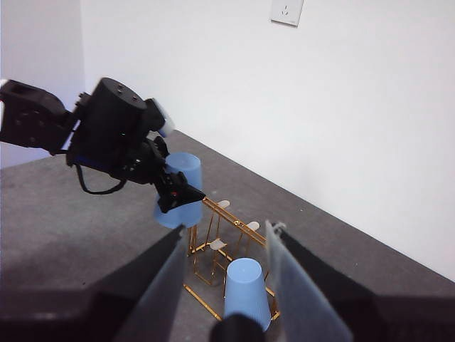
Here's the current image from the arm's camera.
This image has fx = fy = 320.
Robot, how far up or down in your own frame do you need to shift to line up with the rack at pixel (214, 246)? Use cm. Move 25.6 centimetres down.
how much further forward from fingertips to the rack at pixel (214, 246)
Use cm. Around 36.1 centimetres forward.
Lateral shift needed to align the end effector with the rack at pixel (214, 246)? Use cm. 3.2 centimetres to the left, more or less.
